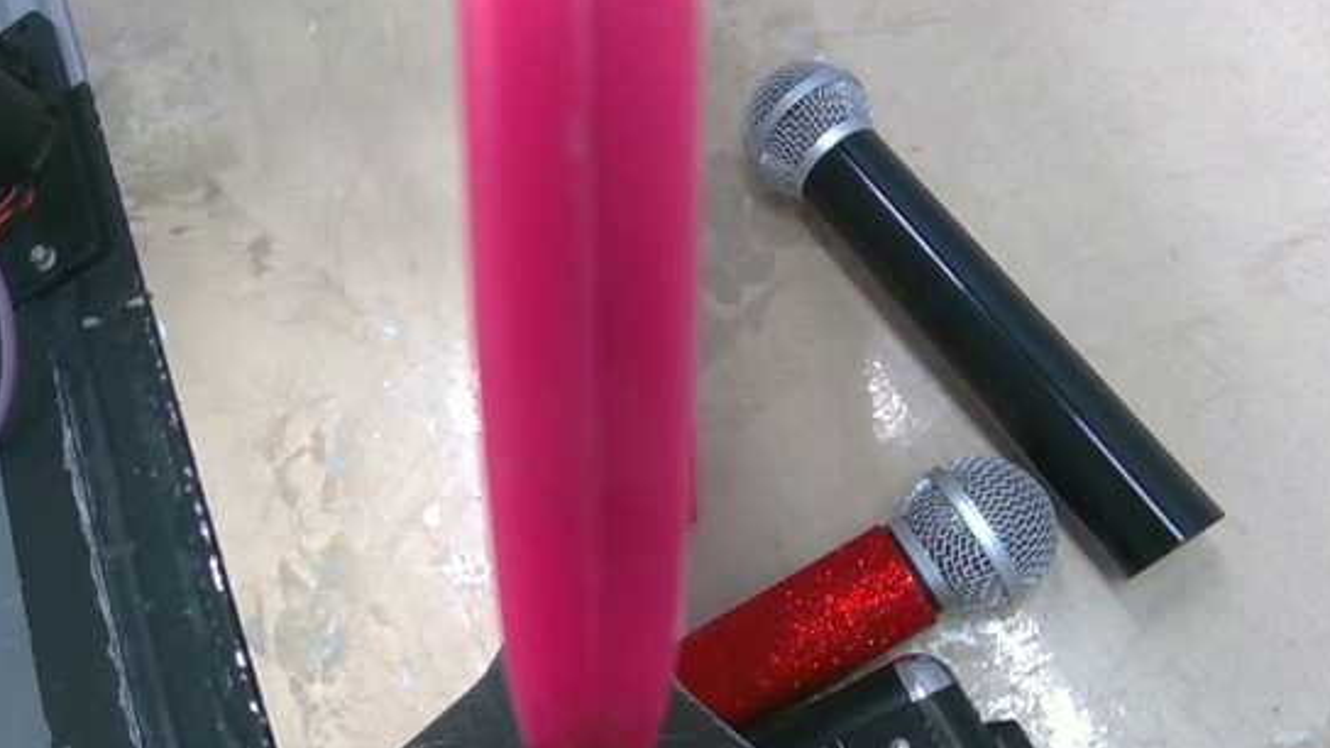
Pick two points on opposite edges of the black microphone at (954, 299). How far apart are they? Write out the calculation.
True size ≈ 22.1 cm
Endpoints: (768, 79), (1167, 552)
Apparent size = sqrt((1167 - 768)^2 + (552 - 79)^2) = 619 px
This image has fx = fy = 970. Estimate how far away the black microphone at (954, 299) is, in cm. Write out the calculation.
Distance from the camera = focal length * true size / apparent size = 970 * 22.1 / 619 = 34.6 cm
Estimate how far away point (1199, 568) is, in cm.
31.9
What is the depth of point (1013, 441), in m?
0.338
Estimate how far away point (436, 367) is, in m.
0.438
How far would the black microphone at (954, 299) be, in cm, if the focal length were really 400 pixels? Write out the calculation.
Distance from the camera = focal length * true size / apparent size = 400 * 22.1 / 619 = 14.3 cm
